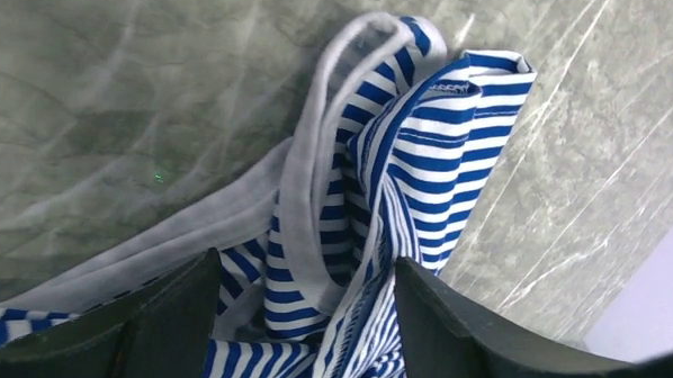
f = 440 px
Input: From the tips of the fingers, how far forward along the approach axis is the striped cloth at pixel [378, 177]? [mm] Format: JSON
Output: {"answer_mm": 21}
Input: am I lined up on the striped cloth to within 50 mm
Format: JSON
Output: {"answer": true}
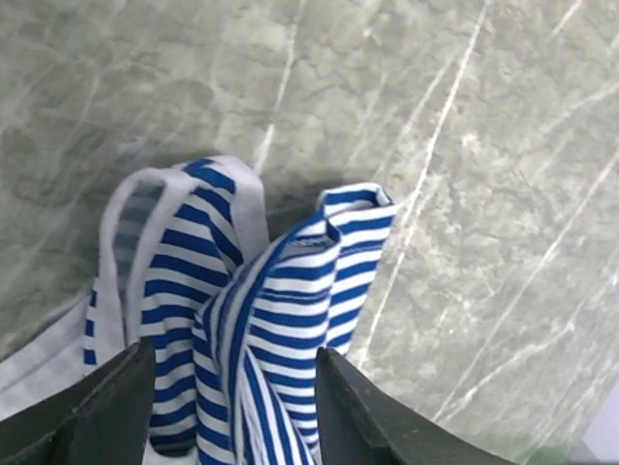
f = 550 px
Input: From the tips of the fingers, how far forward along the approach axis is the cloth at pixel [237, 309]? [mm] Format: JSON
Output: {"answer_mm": 20}
